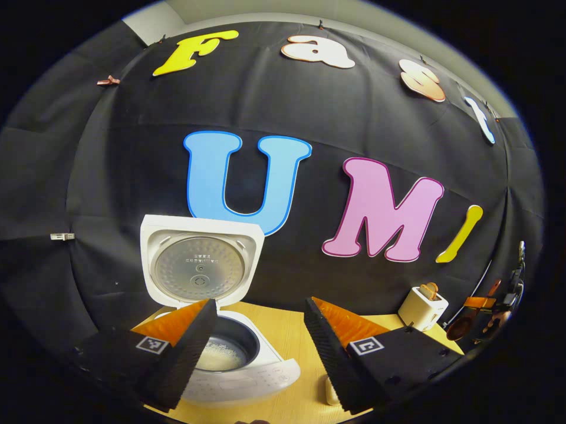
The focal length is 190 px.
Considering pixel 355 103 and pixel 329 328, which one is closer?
pixel 329 328

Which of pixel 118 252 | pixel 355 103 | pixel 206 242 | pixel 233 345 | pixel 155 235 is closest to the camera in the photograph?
pixel 155 235

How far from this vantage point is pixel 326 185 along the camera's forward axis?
0.46m

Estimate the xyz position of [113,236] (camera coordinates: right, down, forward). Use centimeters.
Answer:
(-62.6, 10.0, 48.7)

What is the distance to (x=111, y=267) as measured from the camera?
0.47 metres

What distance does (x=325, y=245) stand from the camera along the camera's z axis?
19.73 inches

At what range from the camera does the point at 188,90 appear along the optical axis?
389 mm

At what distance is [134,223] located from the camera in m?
0.50

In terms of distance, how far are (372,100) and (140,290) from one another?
3.751 feet

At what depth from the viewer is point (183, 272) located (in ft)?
1.05

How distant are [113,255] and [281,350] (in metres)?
0.71

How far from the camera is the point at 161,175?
454 mm

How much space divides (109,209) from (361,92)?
3.029ft

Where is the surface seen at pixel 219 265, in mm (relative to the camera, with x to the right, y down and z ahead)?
(-130, 125, 357)

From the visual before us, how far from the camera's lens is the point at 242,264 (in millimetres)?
382

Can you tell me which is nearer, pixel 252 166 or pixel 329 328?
pixel 329 328

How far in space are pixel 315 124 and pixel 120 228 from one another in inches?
29.49
